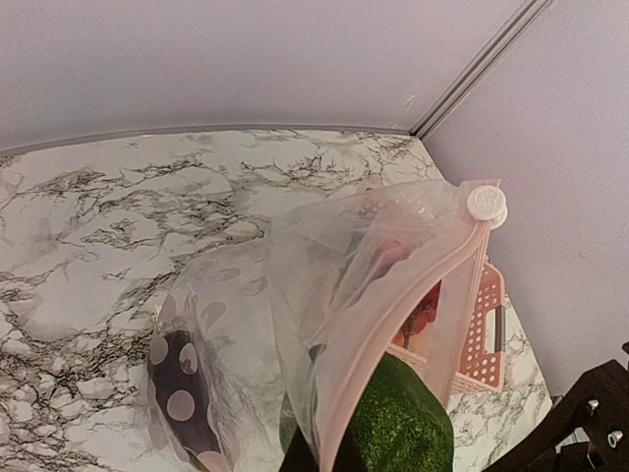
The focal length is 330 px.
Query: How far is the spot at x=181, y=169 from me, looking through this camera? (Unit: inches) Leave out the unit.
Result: 17.0
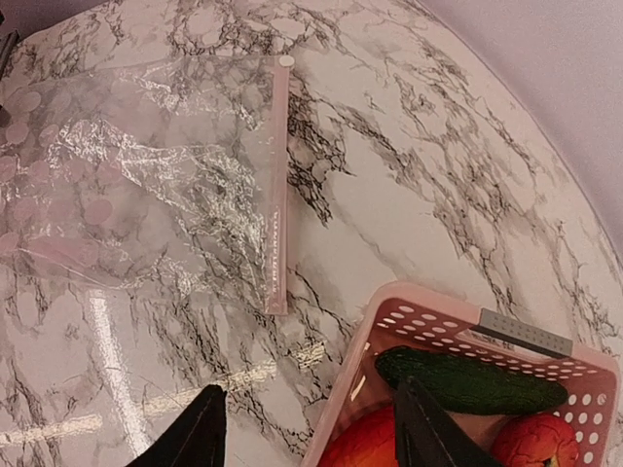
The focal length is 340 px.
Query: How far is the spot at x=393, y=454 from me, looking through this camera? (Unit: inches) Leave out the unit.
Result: 6.3
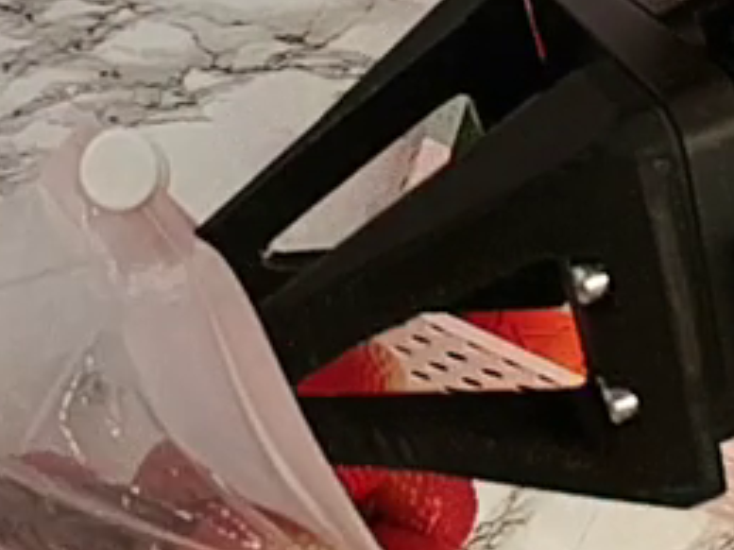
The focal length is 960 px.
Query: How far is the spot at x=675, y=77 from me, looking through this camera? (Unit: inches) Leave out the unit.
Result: 4.3
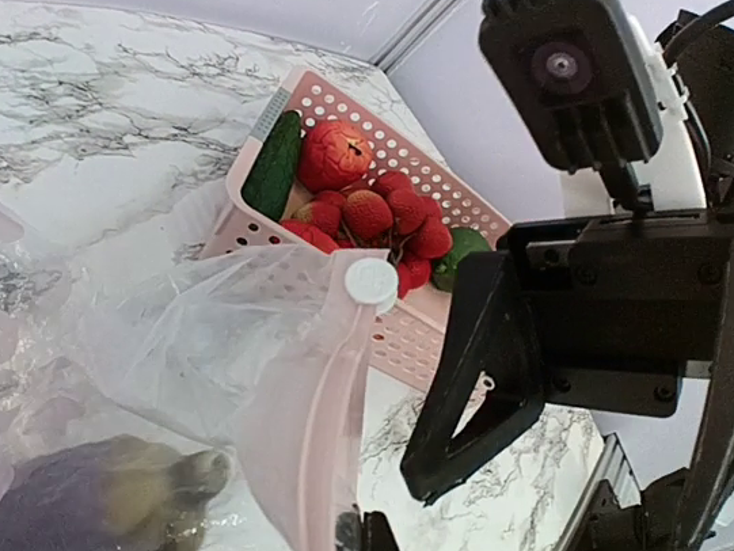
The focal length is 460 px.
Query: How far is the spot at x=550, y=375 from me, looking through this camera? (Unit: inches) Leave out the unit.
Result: 6.1
